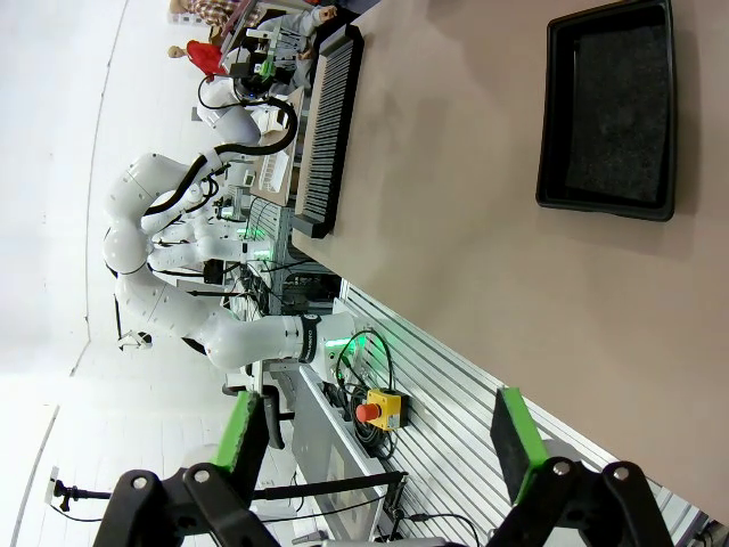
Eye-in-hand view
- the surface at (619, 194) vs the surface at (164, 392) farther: The surface at (164, 392).
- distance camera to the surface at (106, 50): 3.491 m.
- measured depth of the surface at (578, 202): 0.303 m.
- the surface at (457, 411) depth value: 0.700 m.
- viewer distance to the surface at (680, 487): 0.213 m.
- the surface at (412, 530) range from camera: 0.784 m.
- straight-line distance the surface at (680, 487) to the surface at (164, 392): 4.791 m.
